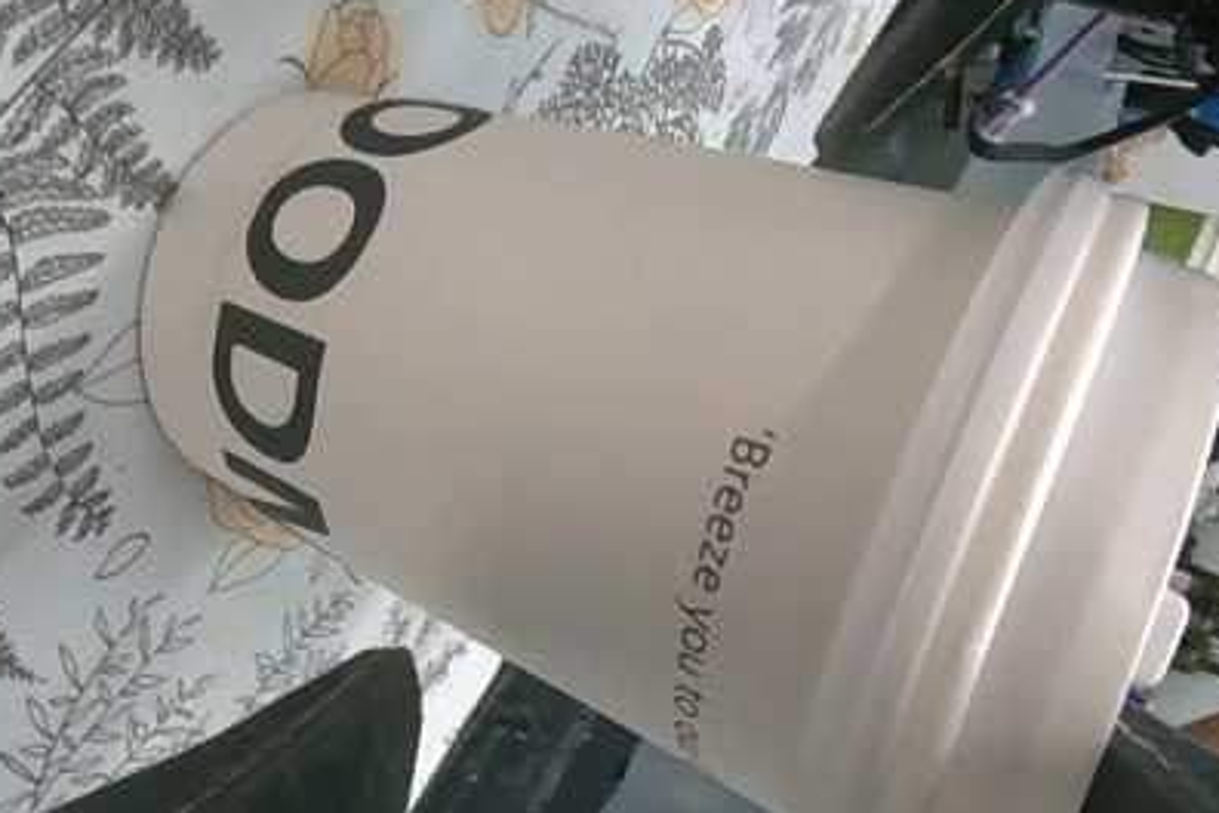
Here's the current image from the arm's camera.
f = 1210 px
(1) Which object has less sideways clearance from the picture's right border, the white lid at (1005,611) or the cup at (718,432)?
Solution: The white lid
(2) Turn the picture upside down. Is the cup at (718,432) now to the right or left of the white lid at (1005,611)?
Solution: Right
